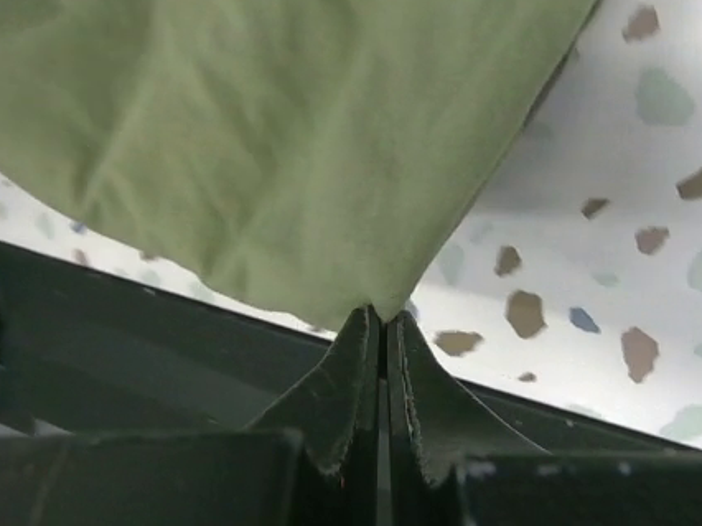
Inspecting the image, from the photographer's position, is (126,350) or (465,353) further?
(126,350)

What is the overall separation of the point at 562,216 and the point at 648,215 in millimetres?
27

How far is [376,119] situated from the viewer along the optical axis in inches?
8.20

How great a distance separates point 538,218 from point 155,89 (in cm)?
14.4

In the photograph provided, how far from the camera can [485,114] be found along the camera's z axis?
18.6 cm

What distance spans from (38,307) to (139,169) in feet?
0.578

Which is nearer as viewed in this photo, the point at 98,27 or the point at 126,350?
the point at 98,27

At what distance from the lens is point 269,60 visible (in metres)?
0.223

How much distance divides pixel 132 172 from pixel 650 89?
17.5cm

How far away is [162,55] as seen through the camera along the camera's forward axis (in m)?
0.238

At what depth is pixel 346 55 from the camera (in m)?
0.217

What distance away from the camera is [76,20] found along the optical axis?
0.766 feet

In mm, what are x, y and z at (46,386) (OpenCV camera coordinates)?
(-178, 73, 392)

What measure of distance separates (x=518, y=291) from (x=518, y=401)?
0.047 m

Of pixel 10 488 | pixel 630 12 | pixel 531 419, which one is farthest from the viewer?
pixel 531 419

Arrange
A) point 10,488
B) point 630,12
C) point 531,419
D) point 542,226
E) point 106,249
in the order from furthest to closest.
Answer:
point 106,249 > point 531,419 > point 542,226 > point 630,12 > point 10,488

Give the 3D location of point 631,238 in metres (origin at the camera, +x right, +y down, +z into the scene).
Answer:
(0.092, -0.008, 0.206)

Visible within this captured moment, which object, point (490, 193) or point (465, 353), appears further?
point (465, 353)

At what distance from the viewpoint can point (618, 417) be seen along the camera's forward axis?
0.755ft

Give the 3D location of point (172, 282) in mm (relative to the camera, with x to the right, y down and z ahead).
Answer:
(-85, 9, 315)

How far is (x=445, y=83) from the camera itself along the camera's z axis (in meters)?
0.197

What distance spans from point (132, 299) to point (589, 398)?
0.221 m

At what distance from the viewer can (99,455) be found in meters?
0.034
